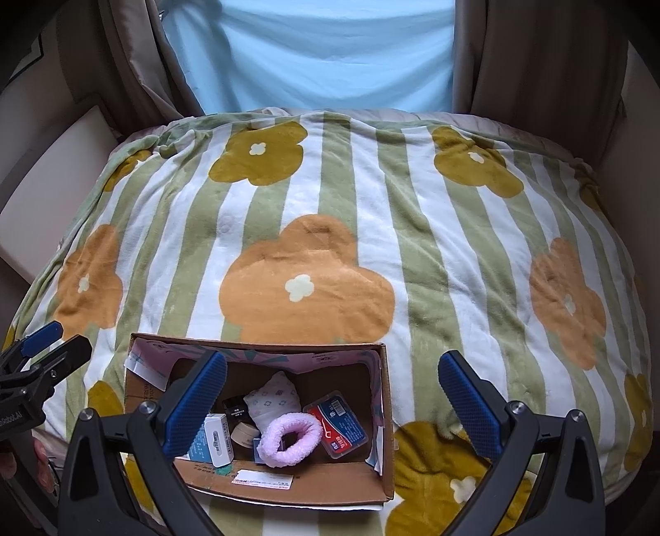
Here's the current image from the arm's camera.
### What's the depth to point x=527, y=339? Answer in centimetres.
roughly 29.8 cm

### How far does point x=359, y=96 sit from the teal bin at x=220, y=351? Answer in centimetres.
This photo doesn't show any teal bin.

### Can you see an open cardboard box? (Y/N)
Y

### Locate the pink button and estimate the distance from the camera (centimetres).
I can't spot any pink button.

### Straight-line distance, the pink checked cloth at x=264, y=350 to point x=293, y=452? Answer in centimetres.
This image doesn't seem to have a pink checked cloth in it.

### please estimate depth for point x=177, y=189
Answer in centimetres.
roughly 49.5 cm

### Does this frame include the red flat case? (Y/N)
Y

